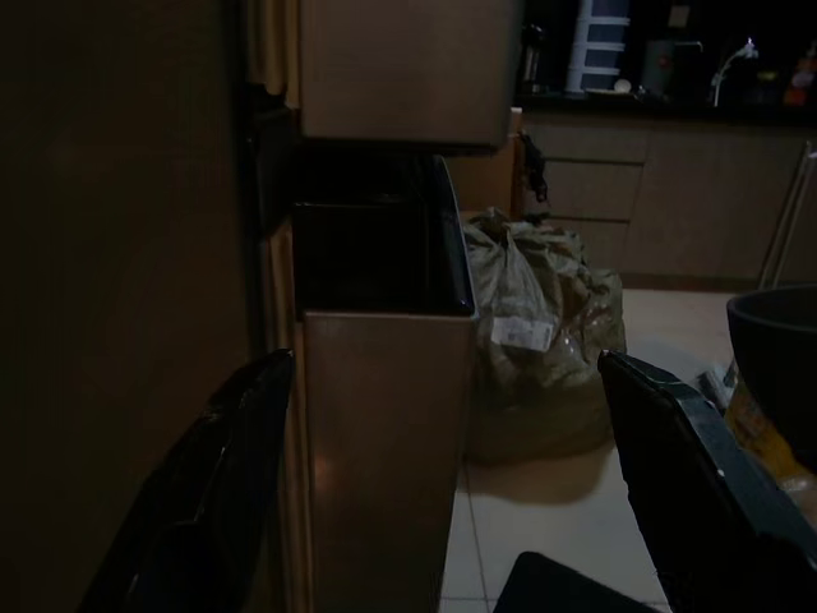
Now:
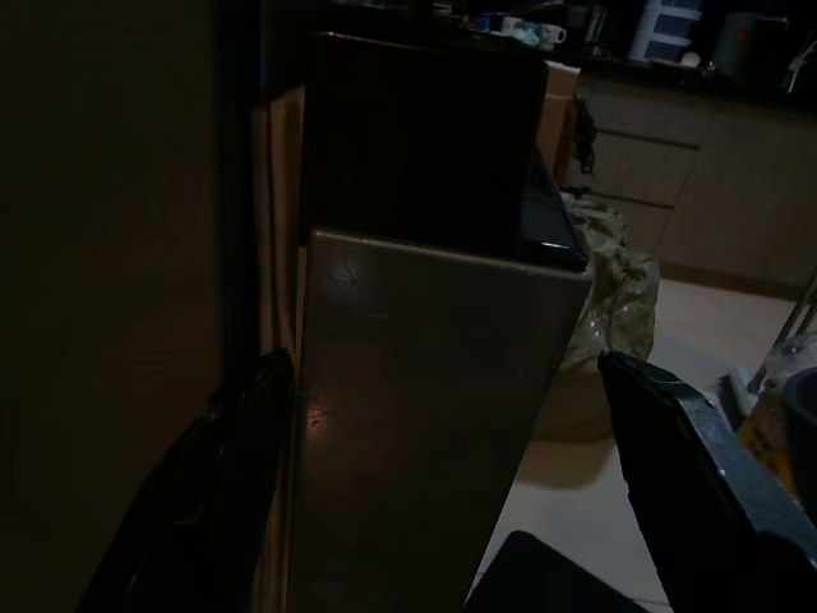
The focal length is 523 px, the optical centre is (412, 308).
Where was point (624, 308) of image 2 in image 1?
[594, 322]
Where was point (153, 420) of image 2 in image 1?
hidden
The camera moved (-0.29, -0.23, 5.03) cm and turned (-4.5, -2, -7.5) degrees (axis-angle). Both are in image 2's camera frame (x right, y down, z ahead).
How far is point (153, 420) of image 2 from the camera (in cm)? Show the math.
In image 1: hidden, so can't triangulate
Estimated depth ≈ 11.2 cm
